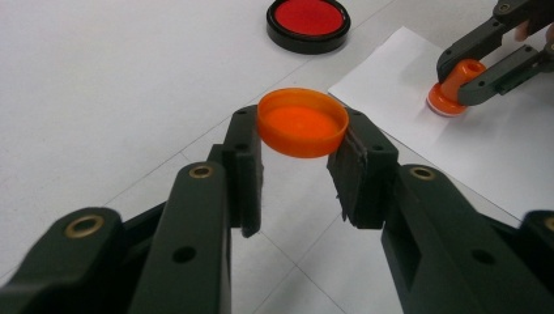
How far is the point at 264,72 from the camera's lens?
20.7 centimetres

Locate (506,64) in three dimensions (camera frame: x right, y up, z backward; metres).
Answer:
(0.129, 0.051, -0.157)

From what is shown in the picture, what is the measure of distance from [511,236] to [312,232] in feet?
0.291

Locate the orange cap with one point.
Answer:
(301, 122)

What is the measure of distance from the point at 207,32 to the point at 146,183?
0.463 feet

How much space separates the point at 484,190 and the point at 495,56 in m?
0.136

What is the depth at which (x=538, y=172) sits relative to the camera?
6.68 inches

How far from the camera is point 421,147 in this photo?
0.577ft

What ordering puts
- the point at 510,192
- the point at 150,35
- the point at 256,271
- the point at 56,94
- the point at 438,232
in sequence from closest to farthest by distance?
the point at 438,232 < the point at 256,271 < the point at 510,192 < the point at 56,94 < the point at 150,35

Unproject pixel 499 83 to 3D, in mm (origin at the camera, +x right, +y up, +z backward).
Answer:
(128, 42, -161)

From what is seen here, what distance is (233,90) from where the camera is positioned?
7.69 inches

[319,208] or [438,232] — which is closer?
[438,232]

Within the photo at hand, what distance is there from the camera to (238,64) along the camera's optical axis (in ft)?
0.690

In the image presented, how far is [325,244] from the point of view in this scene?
5.51 inches

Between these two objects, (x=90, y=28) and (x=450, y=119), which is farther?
(x=90, y=28)

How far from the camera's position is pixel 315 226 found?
144 millimetres

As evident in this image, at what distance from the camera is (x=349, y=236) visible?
143 mm

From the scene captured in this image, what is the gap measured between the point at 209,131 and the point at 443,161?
0.472ft
